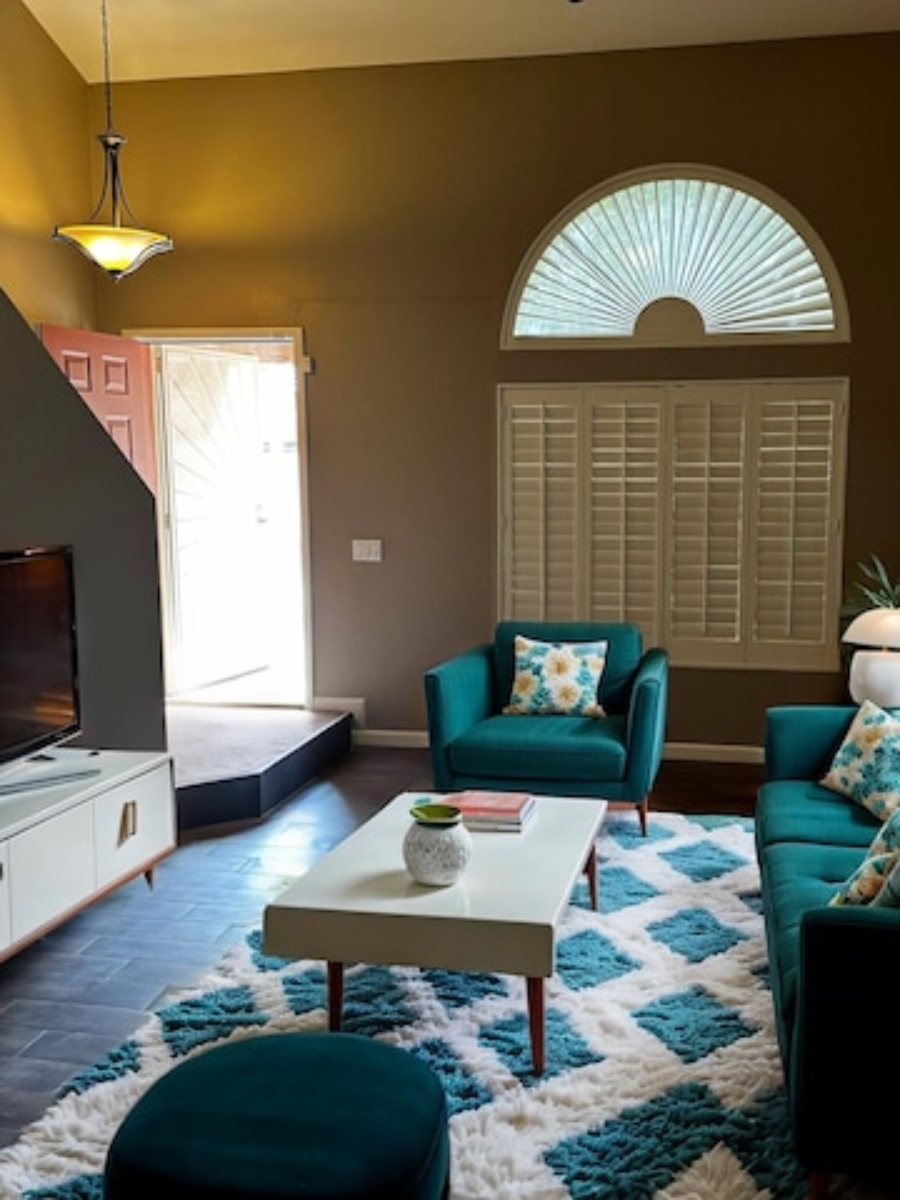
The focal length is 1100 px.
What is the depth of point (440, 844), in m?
2.93
